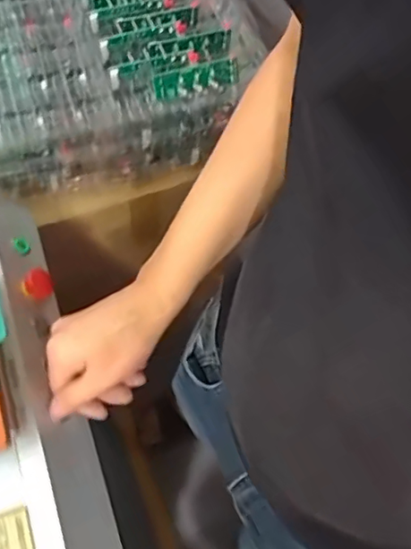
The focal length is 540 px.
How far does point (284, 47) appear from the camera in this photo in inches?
17.11

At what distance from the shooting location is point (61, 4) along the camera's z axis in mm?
648

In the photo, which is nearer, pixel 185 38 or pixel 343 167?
pixel 343 167

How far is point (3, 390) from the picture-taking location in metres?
0.407

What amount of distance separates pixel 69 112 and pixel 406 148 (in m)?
0.430

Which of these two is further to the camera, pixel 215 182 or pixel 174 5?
pixel 174 5

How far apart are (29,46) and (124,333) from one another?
0.397 m

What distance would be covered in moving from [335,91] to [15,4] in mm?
513

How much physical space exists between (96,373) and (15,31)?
1.432 ft

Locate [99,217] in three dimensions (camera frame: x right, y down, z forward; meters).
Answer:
(-0.139, -0.076, 0.699)

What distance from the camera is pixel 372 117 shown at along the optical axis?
0.890 feet

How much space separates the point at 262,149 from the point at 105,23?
309 millimetres

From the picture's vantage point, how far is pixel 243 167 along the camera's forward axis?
443 mm

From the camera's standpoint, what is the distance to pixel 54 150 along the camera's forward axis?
0.589m

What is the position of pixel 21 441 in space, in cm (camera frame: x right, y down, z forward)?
(-15.8, 14.3, 46.6)

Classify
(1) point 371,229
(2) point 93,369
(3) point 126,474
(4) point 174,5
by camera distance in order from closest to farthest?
(1) point 371,229, (2) point 93,369, (4) point 174,5, (3) point 126,474

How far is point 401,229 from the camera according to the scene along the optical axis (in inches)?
10.71

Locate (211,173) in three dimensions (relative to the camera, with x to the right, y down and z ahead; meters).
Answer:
(0.005, -0.087, 0.461)

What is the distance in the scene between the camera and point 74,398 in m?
0.450

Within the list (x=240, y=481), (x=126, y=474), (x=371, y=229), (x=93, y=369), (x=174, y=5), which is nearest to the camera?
(x=371, y=229)

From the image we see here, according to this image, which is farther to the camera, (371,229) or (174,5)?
(174,5)

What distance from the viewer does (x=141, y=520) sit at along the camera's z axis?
1286 millimetres

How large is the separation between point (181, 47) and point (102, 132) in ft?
0.442
